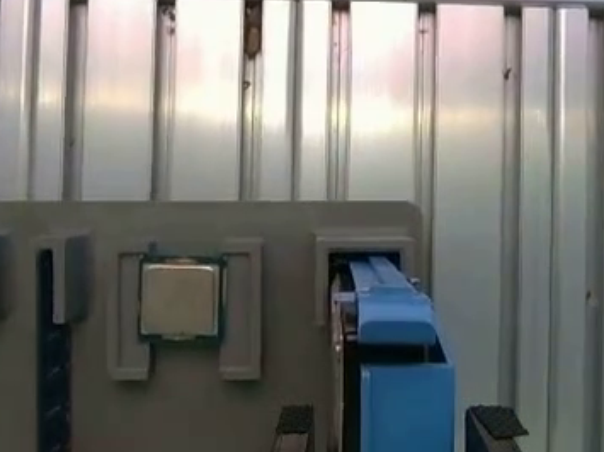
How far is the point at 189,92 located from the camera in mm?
307

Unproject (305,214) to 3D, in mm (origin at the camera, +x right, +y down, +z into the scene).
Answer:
(2, -5, 299)

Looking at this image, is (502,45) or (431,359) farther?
(502,45)

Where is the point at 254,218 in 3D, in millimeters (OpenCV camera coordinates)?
(-20, -4, 300)

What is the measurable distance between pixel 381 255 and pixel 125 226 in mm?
114

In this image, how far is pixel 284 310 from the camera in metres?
0.300

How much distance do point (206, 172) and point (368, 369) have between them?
179mm

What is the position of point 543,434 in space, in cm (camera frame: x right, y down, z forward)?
(11.1, 9.5, 30.8)

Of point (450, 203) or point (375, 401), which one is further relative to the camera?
point (450, 203)

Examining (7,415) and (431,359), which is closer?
(431,359)

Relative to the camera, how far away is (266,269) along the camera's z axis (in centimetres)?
30.0

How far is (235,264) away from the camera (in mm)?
293

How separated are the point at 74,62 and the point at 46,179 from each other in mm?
55

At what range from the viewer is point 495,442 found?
135mm

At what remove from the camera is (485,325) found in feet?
1.003

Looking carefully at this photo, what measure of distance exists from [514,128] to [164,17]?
17.2cm

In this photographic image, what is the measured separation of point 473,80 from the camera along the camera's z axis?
30.2cm

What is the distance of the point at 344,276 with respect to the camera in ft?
0.829

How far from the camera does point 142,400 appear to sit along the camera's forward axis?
0.306m

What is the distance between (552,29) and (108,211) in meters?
0.219
